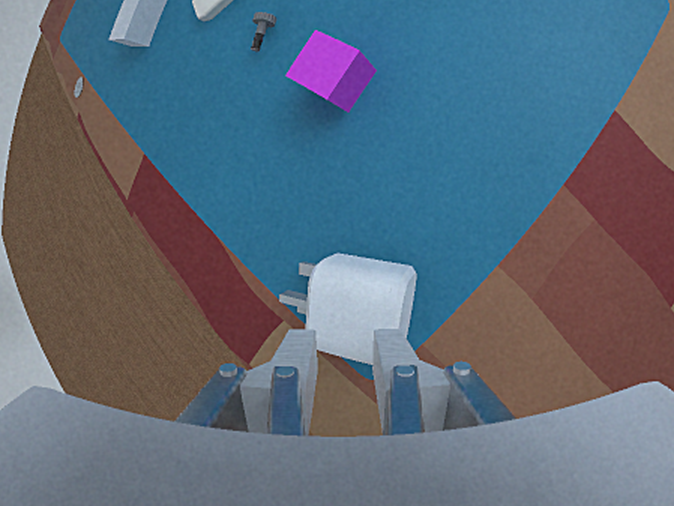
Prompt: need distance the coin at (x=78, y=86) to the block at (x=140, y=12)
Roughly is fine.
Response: 17 centimeters

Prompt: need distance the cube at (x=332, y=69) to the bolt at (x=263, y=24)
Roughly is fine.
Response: 7 centimeters

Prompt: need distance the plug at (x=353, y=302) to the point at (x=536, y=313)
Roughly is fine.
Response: 9 centimeters

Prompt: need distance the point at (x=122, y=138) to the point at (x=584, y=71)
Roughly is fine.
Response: 34 centimeters

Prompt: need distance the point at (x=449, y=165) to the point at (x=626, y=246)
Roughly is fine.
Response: 10 centimeters

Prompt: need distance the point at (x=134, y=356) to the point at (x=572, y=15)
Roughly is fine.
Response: 240 centimeters

